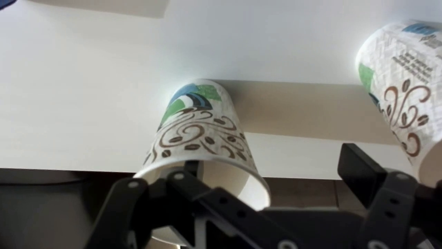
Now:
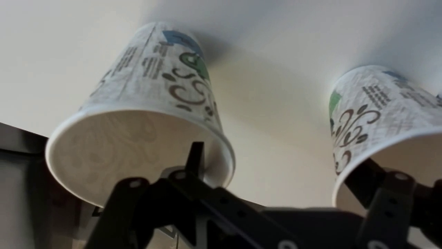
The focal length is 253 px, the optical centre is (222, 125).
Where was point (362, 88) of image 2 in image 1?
[393, 58]
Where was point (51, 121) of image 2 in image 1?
[107, 159]
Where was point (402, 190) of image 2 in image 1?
on the gripper
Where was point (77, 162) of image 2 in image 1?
hidden
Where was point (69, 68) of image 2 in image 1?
[111, 111]
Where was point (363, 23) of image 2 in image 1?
out of view
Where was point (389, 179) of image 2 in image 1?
on the gripper
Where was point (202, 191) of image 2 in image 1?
on the gripper
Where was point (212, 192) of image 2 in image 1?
on the gripper
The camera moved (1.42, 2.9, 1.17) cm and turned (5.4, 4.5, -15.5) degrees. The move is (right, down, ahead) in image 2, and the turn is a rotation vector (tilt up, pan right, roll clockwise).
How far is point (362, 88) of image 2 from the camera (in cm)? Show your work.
Same point in image 1: (393, 58)
Lens distortion: small
Corrected for the turn = (393, 58) rotated by (-5.4, -4.5, 15.5) degrees = (372, 128)
Parallax in y = 128 − 88 = 40 px
Pixels from centre = 128 − 125 = 3 px
Depth = (focal length × move down − pixels from centre × move ahead) ÷ parallax = (253 × 2.9 − 3 × 1.17) ÷ 40 = (733.7 − 3.51) ÷ 40 = 730.19 ÷ 40 = 18.3 cm
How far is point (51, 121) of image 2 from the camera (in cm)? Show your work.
Same point in image 1: (107, 159)
Lens distortion: small
Corrected for the turn = (107, 159) rotated by (-5.4, -4.5, 15.5) degrees = (72, 149)
Parallax in y = 149 − 121 = 28 px
Pixels from centre = 149 − 125 = 24 px
Depth = (focal length × move down − pixels from centre × move ahead) ÷ parallax = (253 × 2.9 − 24 × 1.17) ÷ 28 = (733.7 − 28.08) ÷ 28 = 705.62 ÷ 28 = 25.2 cm
